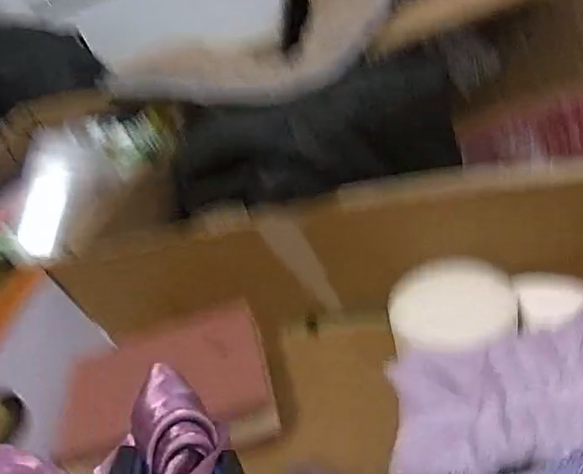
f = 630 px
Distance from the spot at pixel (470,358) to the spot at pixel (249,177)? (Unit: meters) 0.204
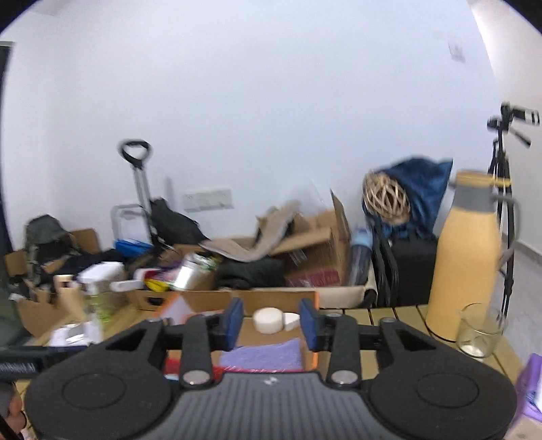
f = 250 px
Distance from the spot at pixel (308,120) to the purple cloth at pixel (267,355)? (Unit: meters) 0.897
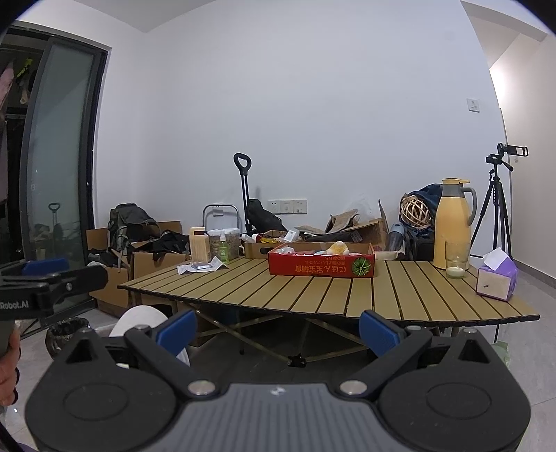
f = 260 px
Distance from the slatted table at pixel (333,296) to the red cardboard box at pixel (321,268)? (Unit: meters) 0.167
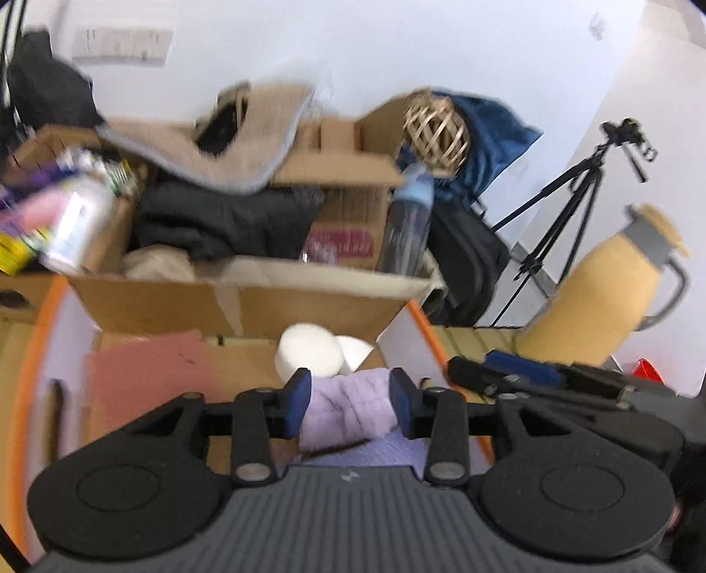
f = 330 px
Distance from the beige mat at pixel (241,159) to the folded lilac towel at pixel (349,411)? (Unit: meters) 0.322
